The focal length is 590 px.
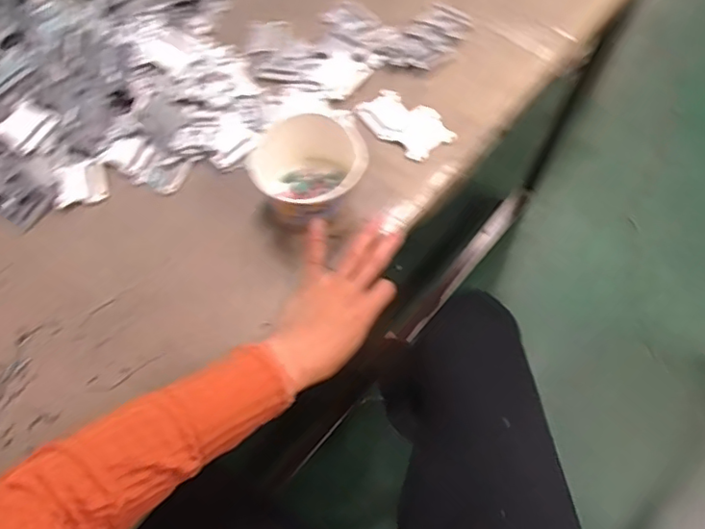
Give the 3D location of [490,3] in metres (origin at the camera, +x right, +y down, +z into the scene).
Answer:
(0.164, -0.312, 0.712)

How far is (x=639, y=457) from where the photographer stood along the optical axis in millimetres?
1198

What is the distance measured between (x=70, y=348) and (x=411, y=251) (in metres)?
0.963

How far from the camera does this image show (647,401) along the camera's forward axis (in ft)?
4.052

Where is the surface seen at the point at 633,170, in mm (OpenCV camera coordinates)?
(760, -254, 1625)

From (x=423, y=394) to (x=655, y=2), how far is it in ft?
5.300

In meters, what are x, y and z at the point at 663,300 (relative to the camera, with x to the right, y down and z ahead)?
(0.691, 0.080, 1.339)

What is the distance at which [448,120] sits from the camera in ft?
2.001

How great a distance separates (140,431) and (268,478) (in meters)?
0.722

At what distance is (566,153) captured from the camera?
1.584 metres

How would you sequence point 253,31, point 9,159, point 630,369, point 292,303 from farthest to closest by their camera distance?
point 630,369, point 253,31, point 9,159, point 292,303

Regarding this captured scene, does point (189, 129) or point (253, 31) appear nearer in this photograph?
point (189, 129)

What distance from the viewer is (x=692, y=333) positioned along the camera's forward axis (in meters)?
1.291

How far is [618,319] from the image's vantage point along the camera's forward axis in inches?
52.85

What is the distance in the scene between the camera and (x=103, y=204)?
57.7cm

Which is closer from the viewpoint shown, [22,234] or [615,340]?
[22,234]

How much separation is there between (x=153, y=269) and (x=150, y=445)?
193 mm

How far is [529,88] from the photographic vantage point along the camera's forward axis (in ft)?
2.069

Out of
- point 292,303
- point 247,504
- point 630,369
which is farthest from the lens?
point 630,369

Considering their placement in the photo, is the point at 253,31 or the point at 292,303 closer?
the point at 292,303

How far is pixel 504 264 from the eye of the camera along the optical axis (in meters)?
1.427

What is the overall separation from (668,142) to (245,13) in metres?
1.427

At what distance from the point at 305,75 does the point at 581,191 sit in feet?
3.490
